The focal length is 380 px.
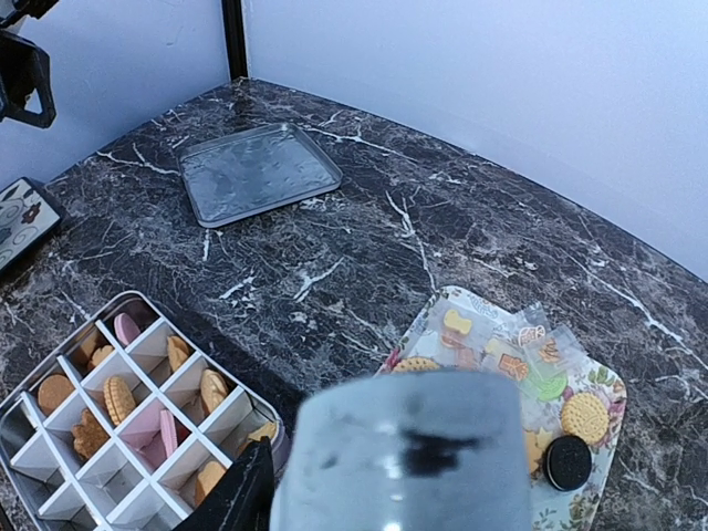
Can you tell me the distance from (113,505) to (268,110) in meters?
0.599

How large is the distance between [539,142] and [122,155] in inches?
25.22

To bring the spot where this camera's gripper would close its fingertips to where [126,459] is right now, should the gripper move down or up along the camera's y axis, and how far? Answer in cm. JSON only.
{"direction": "down", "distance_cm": 9.3}

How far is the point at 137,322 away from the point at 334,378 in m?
0.175

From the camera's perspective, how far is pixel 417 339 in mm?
314

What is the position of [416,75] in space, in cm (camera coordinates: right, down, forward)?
(11.4, -29.9, 53.7)

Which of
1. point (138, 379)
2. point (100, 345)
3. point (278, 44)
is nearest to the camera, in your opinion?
point (138, 379)

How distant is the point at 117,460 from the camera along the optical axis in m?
0.215

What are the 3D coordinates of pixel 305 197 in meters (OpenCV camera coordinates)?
(-0.045, -0.081, 0.441)

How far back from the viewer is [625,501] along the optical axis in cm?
21.5

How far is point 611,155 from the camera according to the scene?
0.418m

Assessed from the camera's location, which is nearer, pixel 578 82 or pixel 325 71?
pixel 578 82

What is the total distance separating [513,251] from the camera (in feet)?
1.312

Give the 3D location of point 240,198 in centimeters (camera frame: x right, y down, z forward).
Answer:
(-12.4, -8.1, 43.9)

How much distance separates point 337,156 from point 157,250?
26.9 cm

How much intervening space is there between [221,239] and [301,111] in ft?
1.036

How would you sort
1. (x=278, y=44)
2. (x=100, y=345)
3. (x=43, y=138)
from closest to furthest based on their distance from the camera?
1. (x=100, y=345)
2. (x=43, y=138)
3. (x=278, y=44)

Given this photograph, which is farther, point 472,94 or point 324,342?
point 472,94

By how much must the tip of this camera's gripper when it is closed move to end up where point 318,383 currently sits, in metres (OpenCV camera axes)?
(-0.021, 0.043, 0.201)

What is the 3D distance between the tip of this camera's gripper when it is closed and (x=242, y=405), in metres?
0.173

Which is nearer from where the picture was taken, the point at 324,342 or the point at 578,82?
the point at 324,342

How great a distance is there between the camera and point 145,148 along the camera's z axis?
0.526 metres

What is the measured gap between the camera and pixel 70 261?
0.369 metres

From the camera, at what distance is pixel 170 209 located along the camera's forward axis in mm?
429

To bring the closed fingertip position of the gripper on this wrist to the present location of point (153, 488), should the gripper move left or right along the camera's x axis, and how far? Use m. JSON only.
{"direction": "left", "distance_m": 0.122}

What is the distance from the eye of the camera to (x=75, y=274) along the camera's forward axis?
35.7 centimetres

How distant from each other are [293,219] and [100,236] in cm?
24.4
